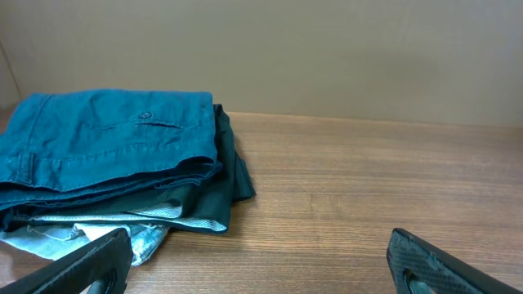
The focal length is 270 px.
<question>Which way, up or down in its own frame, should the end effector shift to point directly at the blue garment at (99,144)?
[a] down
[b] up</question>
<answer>a</answer>
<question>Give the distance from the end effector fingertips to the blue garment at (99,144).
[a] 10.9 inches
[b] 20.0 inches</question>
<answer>a</answer>
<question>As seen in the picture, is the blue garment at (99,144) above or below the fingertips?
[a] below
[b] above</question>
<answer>b</answer>
